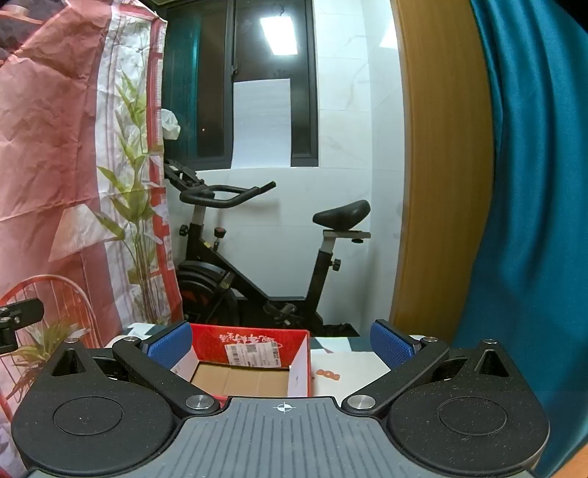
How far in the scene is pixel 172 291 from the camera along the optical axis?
42.44 inches

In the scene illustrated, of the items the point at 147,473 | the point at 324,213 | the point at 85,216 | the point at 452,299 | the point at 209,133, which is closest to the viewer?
the point at 147,473

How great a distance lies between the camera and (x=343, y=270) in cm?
143.6

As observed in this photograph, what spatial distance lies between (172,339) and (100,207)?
2.431ft

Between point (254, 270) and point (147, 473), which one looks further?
point (254, 270)

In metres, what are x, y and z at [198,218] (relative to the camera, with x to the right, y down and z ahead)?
(-0.365, -0.165, 1.152)

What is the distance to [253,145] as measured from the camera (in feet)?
4.67

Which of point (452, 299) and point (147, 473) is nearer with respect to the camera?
point (147, 473)

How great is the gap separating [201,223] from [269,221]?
1.237 ft

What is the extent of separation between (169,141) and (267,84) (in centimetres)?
65.5

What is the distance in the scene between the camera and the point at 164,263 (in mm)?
1023

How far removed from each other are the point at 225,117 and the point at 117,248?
1.02m

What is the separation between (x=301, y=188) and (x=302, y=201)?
0.220 ft

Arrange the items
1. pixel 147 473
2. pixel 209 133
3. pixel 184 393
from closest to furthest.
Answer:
pixel 147 473
pixel 184 393
pixel 209 133

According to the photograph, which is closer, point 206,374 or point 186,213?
point 206,374

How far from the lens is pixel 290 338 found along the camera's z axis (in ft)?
2.00

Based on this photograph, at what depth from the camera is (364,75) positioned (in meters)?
1.11

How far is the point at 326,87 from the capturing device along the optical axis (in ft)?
3.82

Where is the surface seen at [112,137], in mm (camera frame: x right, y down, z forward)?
(-514, -359, 657)

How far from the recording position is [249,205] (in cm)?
139.1

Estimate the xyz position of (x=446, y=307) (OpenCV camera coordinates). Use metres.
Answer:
(0.562, 0.176, 0.808)

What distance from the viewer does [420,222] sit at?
0.73m

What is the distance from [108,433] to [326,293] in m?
1.48
